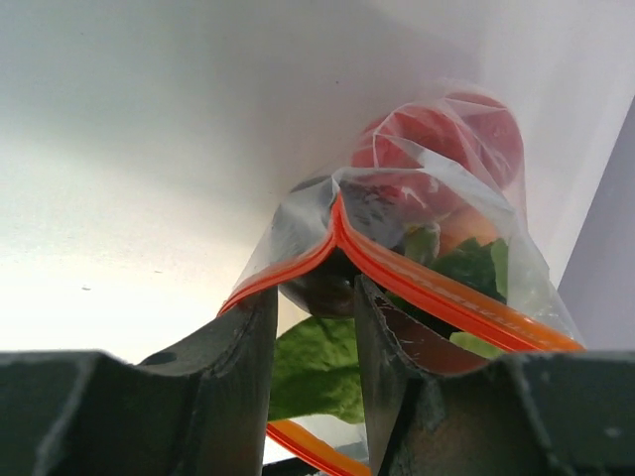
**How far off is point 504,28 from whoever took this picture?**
31.6 cm

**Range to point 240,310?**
10.7 cm

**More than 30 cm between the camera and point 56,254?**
no

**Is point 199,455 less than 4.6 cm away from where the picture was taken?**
no

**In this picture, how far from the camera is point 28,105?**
16.4 cm

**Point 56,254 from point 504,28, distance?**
35.9 cm

